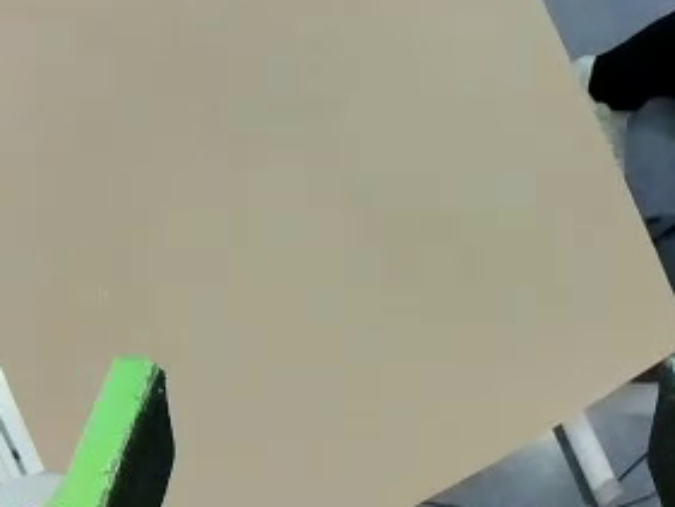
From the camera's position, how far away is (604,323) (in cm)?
81.1

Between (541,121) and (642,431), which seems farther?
(642,431)

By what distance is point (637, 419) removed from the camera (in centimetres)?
182.9

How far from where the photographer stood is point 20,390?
0.674 m

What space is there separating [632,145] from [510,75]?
3.897 feet

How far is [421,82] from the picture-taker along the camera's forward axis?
789 millimetres

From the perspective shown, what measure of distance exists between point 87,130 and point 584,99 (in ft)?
1.568

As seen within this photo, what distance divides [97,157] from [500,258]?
0.371 metres

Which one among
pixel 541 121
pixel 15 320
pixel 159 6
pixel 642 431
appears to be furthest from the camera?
pixel 642 431

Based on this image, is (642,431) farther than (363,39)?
Yes

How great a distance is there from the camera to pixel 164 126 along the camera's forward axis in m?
0.725

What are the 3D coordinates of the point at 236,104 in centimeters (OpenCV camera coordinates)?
(-8.8, -12.8, 74.3)

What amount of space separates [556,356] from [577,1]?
1.339 metres

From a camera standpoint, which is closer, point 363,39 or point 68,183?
point 68,183

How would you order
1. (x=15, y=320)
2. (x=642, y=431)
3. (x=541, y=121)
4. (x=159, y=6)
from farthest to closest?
1. (x=642, y=431)
2. (x=541, y=121)
3. (x=159, y=6)
4. (x=15, y=320)

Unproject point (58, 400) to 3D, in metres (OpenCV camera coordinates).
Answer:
(-0.227, 0.123, 0.681)

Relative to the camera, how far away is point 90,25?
0.716 metres

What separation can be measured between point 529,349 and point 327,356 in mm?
190

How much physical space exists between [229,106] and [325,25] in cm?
11.9

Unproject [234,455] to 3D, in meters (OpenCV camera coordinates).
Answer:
(-0.086, 0.169, 0.711)

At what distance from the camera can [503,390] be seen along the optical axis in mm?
776

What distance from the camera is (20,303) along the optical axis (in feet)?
2.232

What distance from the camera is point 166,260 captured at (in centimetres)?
71.5
